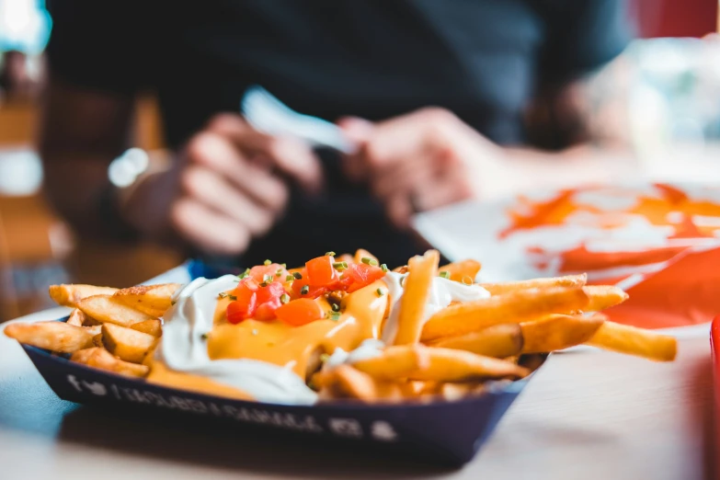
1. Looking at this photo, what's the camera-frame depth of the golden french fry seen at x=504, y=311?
around 38.1 cm
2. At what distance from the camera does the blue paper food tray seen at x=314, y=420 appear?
around 34.4 cm
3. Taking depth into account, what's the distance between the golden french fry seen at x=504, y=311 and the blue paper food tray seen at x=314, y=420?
around 8.6 cm
